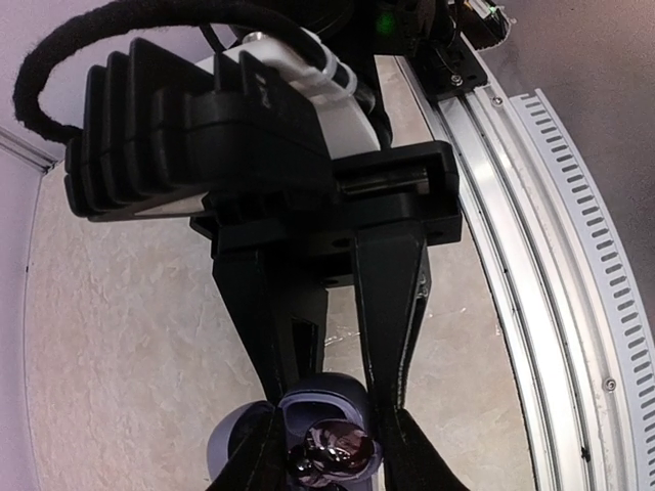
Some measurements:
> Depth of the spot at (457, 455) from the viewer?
Estimated at 24cm.
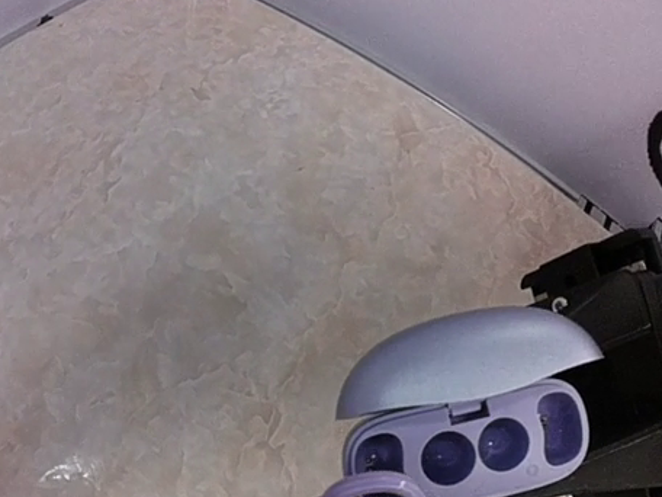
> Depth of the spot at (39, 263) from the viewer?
Estimated at 35cm.
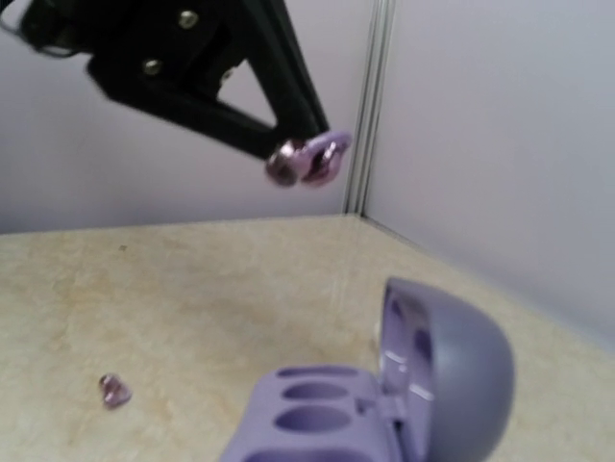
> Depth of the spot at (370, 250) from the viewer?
Estimated at 81cm.
